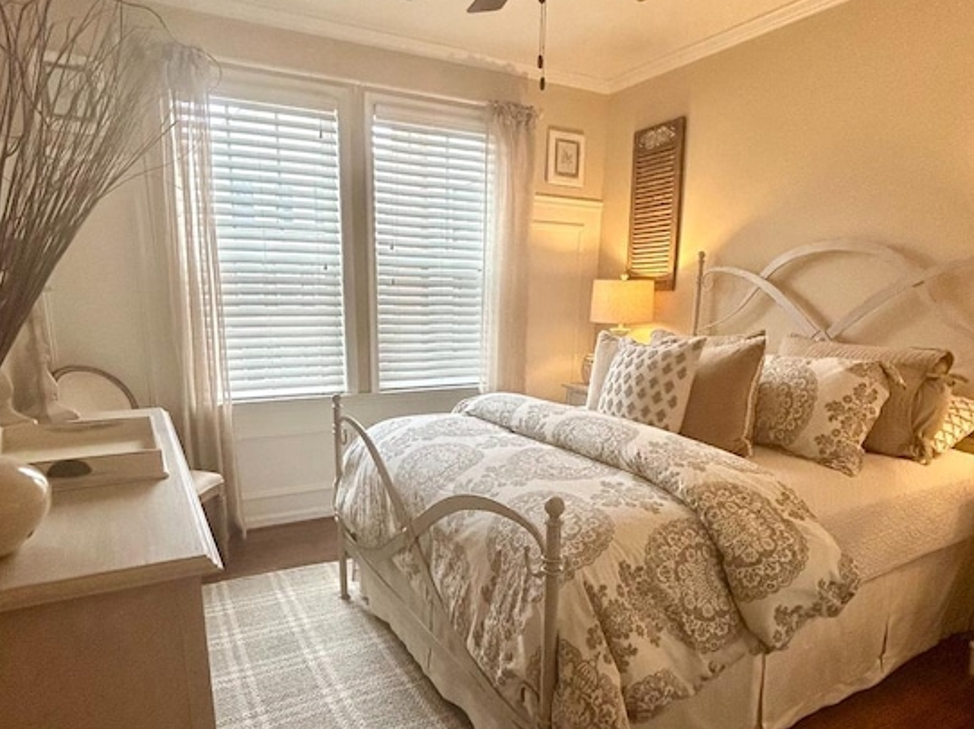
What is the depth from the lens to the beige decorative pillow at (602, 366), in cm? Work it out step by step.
Opposite edges: (619, 333), (585, 405)
Physical span across the view ≈ 36.7 cm
Span in pixels = sqrt((619 - 585)^2 + (405 - 333)^2) = 80 px
Focal length ≈ 610 px
Distance = focal length * physical span / span in pixels = 610 * 36.7 / 80 = 279.8 cm
